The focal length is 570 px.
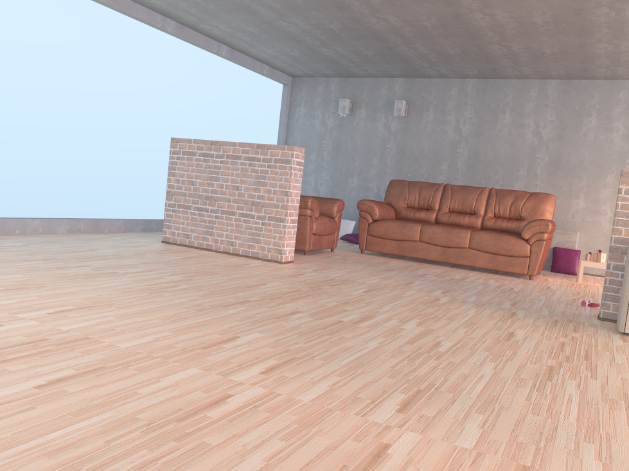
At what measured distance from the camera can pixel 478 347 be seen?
2800 mm

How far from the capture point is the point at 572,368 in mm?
2604

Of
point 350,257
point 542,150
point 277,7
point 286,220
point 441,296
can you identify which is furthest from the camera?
point 542,150

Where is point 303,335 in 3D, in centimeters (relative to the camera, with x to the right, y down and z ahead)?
(-5, 47, 266)

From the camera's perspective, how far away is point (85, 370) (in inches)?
74.2

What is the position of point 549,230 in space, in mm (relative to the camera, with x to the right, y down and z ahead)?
(2421, -56, 5889)

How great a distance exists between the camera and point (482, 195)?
6923 millimetres

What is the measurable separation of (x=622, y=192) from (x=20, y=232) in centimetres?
499

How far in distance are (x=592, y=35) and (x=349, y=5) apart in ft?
7.81

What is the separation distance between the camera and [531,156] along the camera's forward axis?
24.9ft

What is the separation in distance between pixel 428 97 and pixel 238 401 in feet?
23.5

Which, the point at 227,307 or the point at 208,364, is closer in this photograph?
the point at 208,364

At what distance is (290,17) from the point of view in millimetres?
6020

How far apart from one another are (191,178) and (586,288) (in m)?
4.12

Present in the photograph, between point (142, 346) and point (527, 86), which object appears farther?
point (527, 86)

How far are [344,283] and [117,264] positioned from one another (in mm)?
1679

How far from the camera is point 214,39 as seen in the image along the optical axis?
7286 mm

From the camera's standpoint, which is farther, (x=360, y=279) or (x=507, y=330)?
(x=360, y=279)

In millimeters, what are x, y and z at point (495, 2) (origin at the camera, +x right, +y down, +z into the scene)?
(1565, -2017, 4941)

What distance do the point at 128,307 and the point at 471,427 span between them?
1.78m

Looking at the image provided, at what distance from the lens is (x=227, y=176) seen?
537cm

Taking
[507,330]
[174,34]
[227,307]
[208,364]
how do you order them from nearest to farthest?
[208,364], [227,307], [507,330], [174,34]

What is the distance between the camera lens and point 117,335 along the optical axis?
2.32 meters
